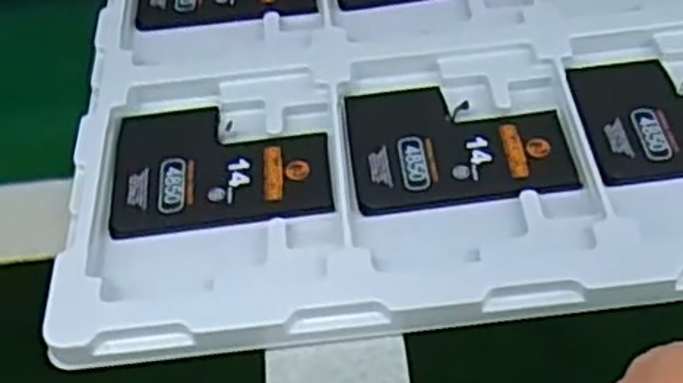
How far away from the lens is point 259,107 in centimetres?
39.5

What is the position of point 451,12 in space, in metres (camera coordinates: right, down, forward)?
(0.055, -0.089, 0.425)

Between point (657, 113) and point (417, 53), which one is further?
point (417, 53)

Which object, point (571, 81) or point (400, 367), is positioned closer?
point (400, 367)

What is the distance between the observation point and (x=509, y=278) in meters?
0.31

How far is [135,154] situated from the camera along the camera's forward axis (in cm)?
38.3

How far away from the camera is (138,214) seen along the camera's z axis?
14.17 inches

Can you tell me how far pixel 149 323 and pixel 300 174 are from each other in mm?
91

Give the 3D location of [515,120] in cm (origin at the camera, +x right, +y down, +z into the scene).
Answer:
(7.7, -3.1, 37.5)

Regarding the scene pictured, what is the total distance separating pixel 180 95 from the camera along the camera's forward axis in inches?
15.91

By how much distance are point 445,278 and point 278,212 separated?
7.9 centimetres

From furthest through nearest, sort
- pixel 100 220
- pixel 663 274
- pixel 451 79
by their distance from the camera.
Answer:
pixel 451 79 → pixel 100 220 → pixel 663 274

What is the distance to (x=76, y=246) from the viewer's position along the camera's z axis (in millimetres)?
343

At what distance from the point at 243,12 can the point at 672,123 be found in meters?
0.22

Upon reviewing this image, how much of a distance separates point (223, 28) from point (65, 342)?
189mm

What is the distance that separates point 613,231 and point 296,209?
12.7cm

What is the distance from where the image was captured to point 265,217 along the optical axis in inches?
13.94

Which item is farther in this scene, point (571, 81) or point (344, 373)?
point (571, 81)

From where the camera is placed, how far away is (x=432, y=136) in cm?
37.2

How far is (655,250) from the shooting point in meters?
0.32

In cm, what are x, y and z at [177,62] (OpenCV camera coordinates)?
(-7.9, -6.3, 42.0)

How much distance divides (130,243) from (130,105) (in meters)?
0.08

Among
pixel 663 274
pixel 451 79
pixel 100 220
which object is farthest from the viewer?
pixel 451 79
